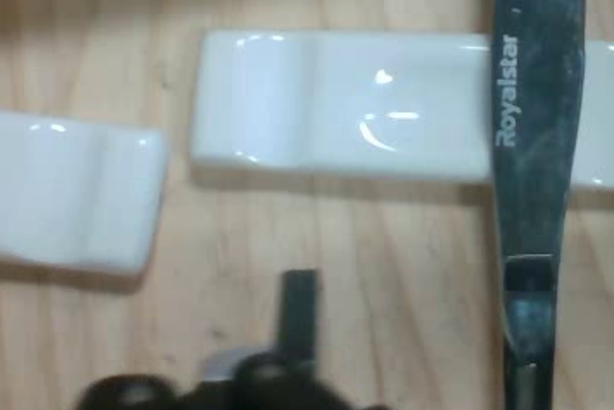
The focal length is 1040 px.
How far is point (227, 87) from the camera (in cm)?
23.1
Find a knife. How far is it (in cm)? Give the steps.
Location: (538, 42)
Opposite edges: (493, 127), (576, 127)
Size in pixels = 576 − 493 = 83 px
Physical size ≈ 1.7 cm
Depth = focal length × physical size ÷ size in pixels = 1040 × 1.7 ÷ 83 = 21.3 cm
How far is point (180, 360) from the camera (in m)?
0.23
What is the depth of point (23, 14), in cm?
24.5
